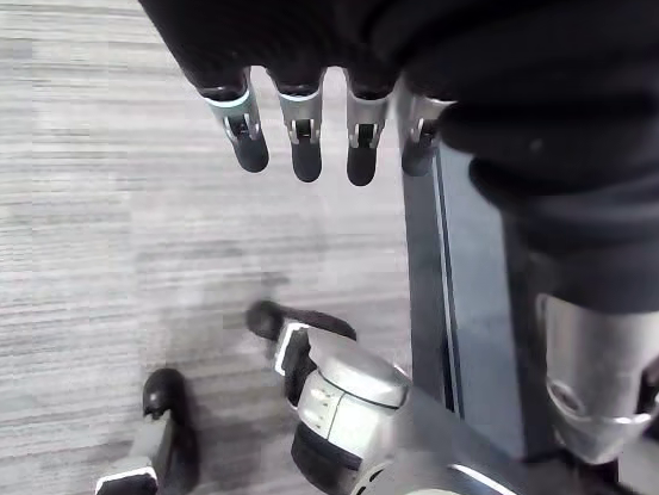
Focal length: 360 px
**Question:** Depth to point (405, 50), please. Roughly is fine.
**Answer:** Point (405, 50) sits about 7 cm away.

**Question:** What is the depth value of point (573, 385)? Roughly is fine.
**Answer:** I'd estimate 10 cm.

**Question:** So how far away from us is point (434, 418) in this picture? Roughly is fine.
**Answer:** 23 cm, roughly.

